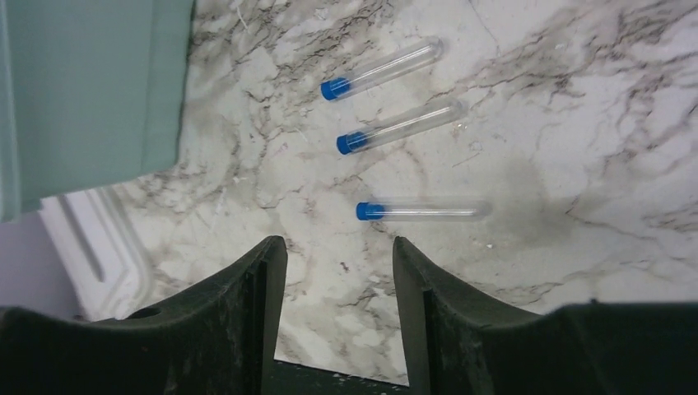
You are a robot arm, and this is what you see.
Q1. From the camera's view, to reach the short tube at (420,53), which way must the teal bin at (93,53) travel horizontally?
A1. Right.

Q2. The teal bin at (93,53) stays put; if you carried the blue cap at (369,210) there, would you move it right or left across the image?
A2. Left.

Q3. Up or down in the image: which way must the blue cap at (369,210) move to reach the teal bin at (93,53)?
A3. Up.

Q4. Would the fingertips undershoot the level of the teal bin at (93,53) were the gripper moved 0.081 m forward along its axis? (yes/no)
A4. Yes.

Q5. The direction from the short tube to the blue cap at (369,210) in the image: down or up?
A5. Down.

